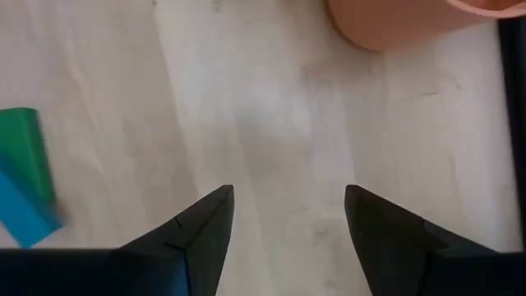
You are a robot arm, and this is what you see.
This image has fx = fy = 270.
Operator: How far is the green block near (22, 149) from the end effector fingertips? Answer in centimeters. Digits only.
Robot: 21.4
